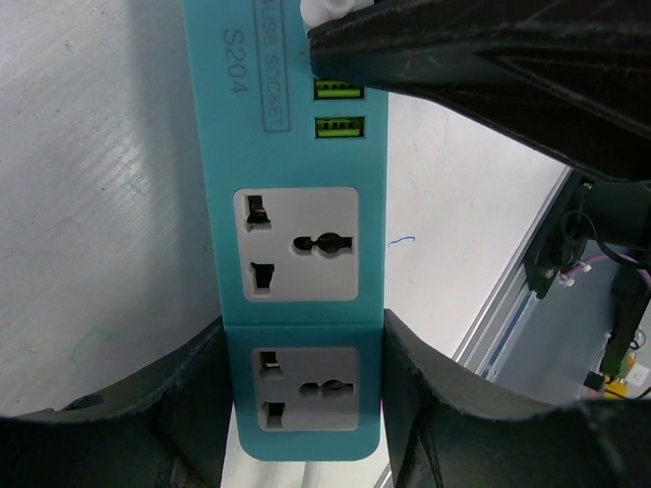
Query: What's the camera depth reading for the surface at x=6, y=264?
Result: About 0.102 m.
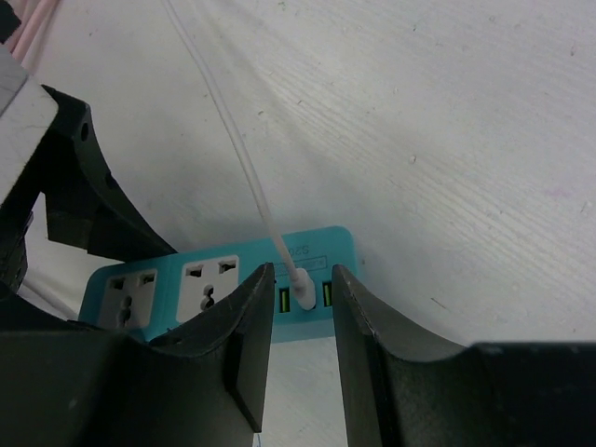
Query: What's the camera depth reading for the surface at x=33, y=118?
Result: About 0.124 m.
